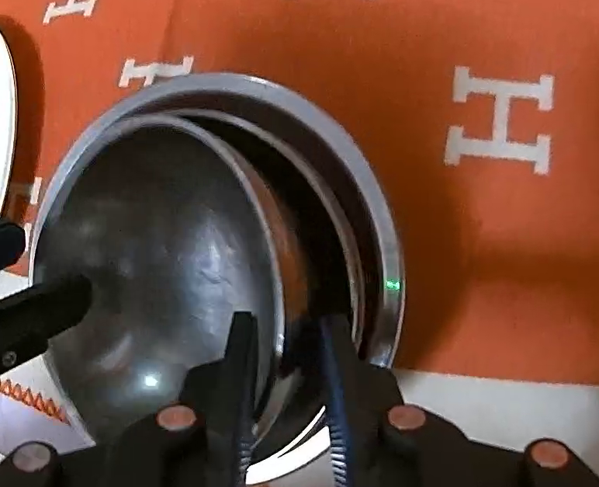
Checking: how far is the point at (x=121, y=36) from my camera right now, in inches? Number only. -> 9.4
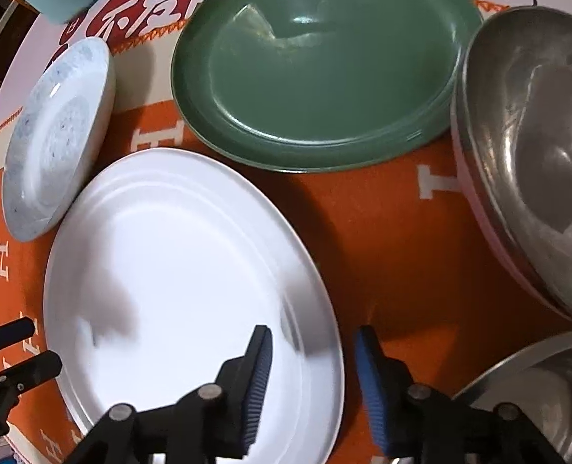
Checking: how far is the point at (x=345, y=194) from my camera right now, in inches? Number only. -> 5.5
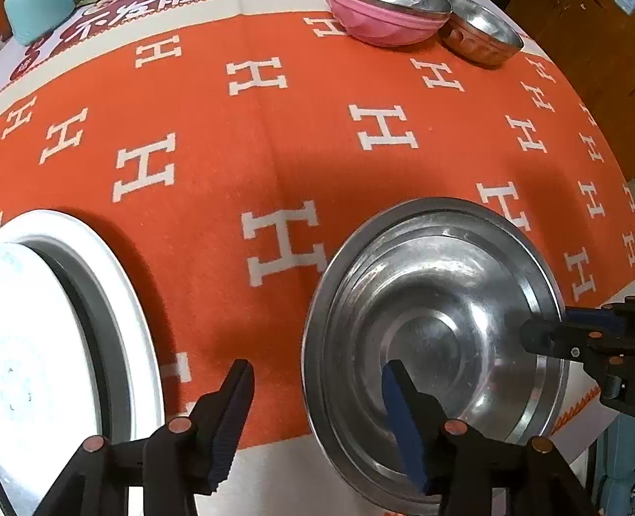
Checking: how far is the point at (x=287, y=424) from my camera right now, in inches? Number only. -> 5.7
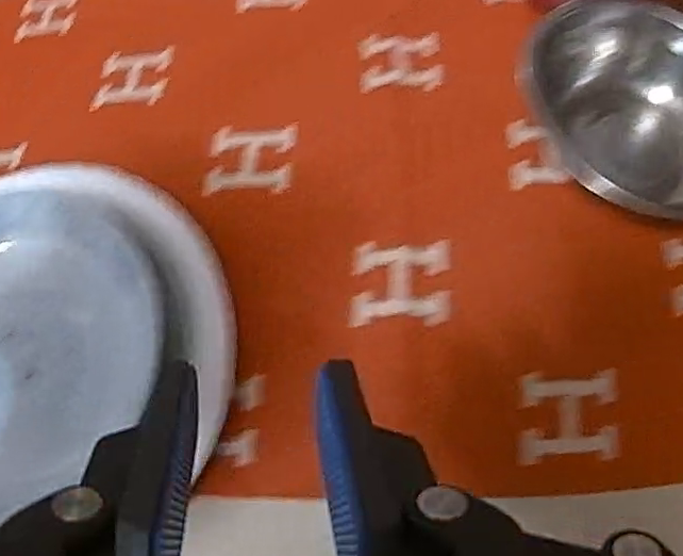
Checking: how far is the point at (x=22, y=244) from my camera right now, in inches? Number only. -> 12.6
